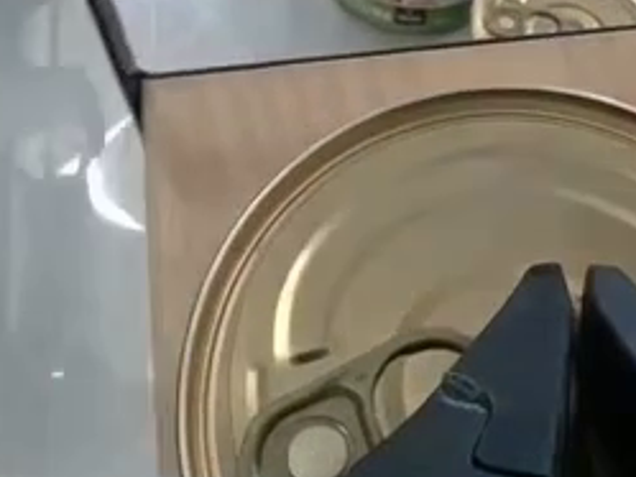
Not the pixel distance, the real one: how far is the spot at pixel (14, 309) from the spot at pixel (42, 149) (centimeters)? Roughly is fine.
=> About 6 cm, straight-line.
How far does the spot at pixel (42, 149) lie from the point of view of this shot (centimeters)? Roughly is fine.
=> I'd say 34 cm.
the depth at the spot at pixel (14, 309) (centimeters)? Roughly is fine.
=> 31 cm, roughly.
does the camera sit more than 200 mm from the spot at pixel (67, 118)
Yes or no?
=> Yes
